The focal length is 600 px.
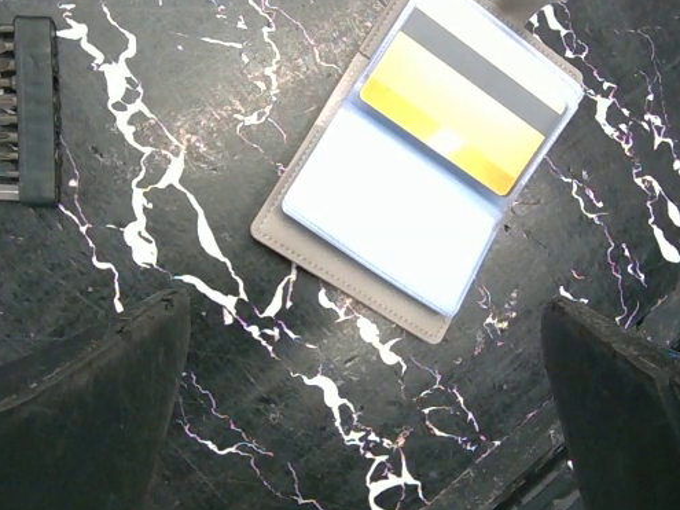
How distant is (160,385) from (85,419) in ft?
0.110

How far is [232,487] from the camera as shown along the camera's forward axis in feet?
0.915

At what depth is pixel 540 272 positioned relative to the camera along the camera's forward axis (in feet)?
0.996

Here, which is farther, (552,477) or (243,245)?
(552,477)

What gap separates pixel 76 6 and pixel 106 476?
21.8cm

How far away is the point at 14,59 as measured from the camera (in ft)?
0.810

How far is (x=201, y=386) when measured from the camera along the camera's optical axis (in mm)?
274

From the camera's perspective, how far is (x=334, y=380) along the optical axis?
0.285 metres

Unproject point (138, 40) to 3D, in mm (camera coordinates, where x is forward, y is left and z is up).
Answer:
(260, 88, 94)

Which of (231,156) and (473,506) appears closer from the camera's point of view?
(231,156)

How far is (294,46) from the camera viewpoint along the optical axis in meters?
0.273

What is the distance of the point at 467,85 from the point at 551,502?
222 mm

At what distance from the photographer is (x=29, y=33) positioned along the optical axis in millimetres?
246

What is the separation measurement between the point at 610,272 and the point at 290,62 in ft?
0.653

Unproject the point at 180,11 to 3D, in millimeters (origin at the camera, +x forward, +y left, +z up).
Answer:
(263, 70, 108)

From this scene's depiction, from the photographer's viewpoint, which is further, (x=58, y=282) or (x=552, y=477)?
(x=552, y=477)

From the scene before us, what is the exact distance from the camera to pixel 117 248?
263 millimetres

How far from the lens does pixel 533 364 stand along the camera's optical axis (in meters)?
0.306

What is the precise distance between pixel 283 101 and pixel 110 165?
0.081m

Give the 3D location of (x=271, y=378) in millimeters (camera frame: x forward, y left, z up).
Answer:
(279, 31, -57)

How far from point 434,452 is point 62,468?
9.15 inches
